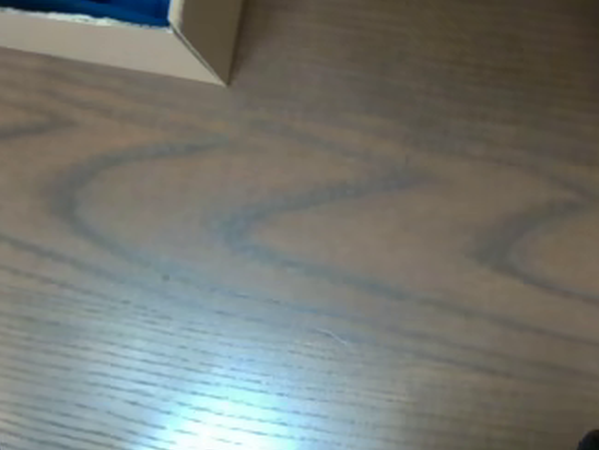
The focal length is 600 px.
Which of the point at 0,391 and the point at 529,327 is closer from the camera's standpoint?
the point at 529,327

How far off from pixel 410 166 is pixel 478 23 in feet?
0.27

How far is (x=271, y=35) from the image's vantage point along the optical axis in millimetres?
323

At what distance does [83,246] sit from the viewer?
0.33m

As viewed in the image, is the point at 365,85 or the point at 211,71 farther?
the point at 365,85

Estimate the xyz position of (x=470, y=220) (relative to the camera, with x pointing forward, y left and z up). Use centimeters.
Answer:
(31.6, -8.9, 0.2)

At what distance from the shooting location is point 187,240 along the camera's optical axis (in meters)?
0.33

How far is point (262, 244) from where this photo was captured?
32.3cm

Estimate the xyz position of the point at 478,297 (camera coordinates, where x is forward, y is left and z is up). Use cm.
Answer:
(31.6, -9.4, -3.8)

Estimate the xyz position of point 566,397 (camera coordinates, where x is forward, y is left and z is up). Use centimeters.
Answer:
(31.2, -14.0, -9.1)

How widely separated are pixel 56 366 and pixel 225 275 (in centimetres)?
11.1

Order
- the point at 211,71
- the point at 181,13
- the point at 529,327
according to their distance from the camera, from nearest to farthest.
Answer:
the point at 181,13 → the point at 211,71 → the point at 529,327

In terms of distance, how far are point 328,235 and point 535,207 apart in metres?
0.11

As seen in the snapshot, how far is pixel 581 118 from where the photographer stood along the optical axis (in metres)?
0.31

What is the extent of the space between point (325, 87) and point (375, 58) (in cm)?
3.0

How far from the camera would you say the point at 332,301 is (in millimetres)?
321

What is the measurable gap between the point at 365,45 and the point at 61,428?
10.67 inches

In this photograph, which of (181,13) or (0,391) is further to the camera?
(0,391)

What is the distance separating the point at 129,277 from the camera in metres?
0.33

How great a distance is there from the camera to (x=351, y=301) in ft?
1.05

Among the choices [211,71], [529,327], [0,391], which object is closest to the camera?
[211,71]

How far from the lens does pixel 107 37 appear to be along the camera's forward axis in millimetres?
253

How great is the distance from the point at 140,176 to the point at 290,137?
84 mm
